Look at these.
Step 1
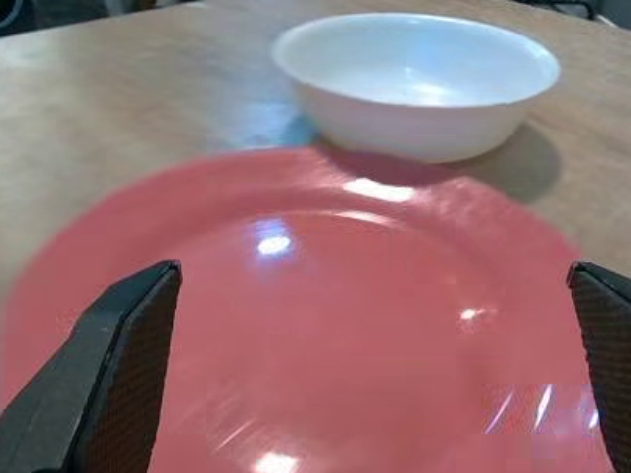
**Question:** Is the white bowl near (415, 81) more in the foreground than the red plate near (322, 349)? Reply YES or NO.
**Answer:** NO

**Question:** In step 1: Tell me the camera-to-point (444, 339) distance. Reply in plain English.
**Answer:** That's 21.9 cm.

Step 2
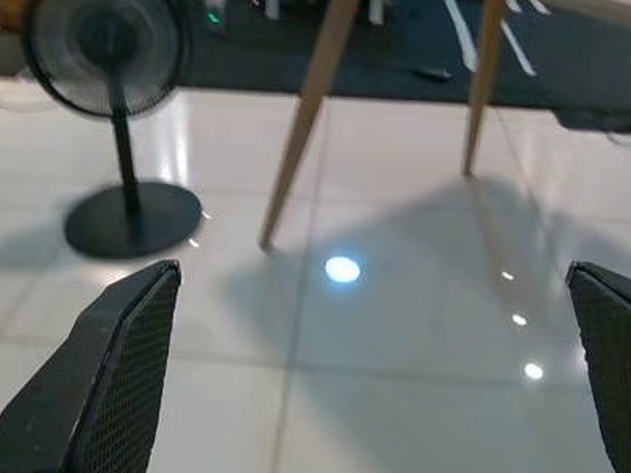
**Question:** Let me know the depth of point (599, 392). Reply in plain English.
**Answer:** I'd estimate 11.3 cm.

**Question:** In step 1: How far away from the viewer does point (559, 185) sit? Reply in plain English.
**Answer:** Somewhere near 32.2 cm.

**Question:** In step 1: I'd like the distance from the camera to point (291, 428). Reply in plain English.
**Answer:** About 18.7 cm.

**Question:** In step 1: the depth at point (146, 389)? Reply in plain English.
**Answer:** Looks like 8.7 cm.

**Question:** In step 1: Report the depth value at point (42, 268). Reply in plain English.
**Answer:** Depth: 23.7 cm.

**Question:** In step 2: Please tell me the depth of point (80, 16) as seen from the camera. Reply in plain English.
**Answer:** Depth: 108.8 cm.

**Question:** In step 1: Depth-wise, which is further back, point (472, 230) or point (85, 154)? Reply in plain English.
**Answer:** Point (85, 154), I'd say.

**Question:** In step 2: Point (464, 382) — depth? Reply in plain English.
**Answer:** Roughly 102.6 cm.

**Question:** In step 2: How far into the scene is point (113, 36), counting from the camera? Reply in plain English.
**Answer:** Approximately 111.8 cm.

